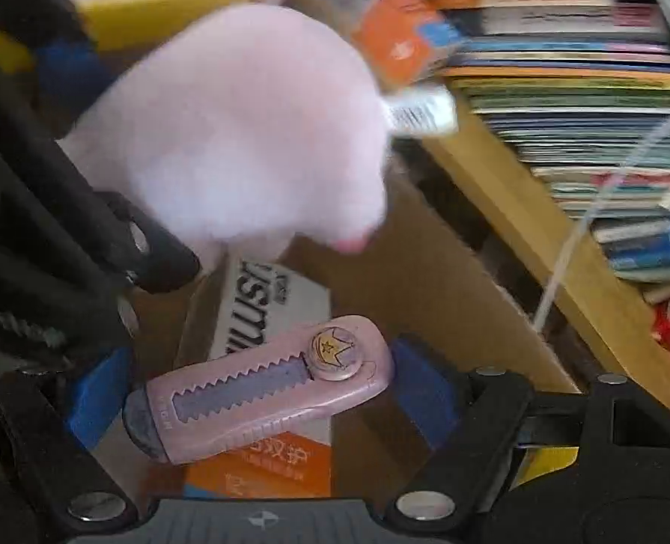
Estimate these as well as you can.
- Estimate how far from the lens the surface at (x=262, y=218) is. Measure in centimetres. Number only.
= 15.5
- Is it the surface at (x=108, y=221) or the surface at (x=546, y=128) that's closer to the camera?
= surface at (x=108, y=221)
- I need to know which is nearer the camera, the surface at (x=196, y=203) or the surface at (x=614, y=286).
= surface at (x=196, y=203)
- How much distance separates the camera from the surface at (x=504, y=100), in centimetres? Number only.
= 40.7
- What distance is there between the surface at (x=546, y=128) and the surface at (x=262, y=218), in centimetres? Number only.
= 31.9
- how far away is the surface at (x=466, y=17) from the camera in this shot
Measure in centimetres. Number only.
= 40.0
